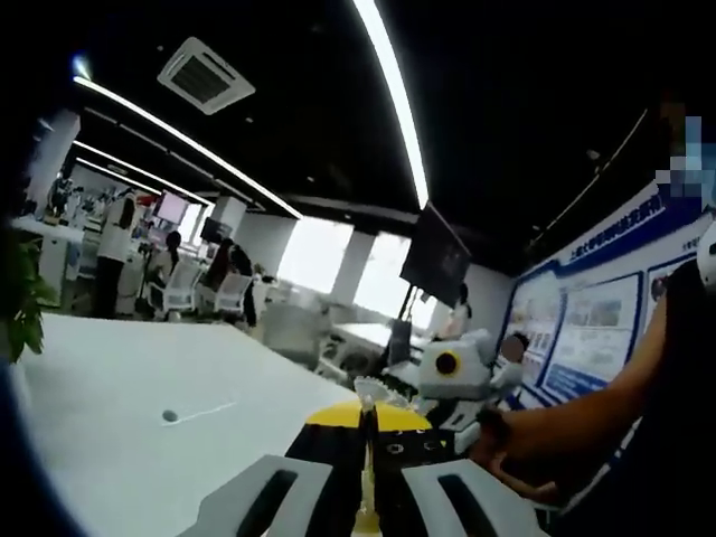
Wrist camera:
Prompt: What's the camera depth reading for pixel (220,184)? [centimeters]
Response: Approx. 437 centimetres.

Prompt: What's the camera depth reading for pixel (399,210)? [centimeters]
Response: Approx. 423 centimetres.

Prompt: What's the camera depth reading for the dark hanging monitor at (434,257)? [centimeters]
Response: Approx. 106 centimetres.

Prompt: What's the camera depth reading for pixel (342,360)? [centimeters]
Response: Approx. 234 centimetres.

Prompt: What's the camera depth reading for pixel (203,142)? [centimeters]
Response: Approx. 248 centimetres.

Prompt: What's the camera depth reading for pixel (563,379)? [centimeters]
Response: Approx. 148 centimetres.

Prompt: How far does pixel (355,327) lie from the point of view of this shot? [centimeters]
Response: Approx. 282 centimetres.

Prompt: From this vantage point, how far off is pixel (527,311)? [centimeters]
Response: Approx. 304 centimetres.

